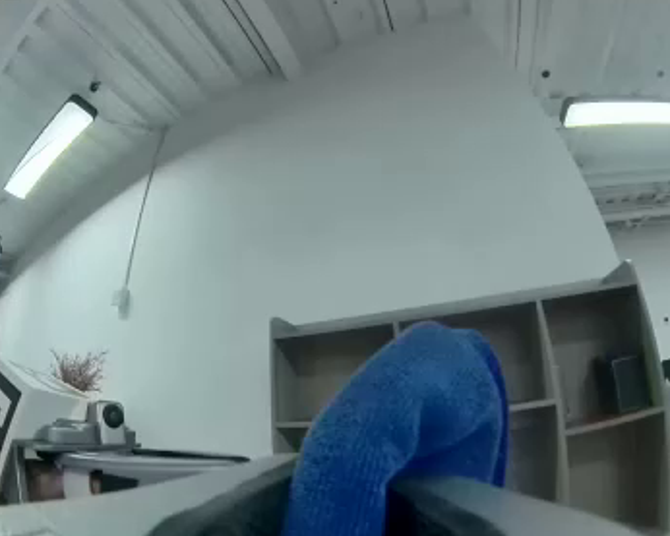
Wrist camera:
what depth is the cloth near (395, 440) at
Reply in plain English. It's about 74 millimeters away.
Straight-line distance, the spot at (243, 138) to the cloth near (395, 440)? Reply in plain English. approx 1607 millimeters
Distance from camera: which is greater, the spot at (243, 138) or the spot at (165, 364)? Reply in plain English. the spot at (243, 138)
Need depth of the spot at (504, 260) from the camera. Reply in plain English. I'd estimate 755 millimeters.
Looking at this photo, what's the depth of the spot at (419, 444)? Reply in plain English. The spot at (419, 444) sits about 82 millimeters away.
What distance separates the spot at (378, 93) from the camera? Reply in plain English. Around 1218 millimeters.
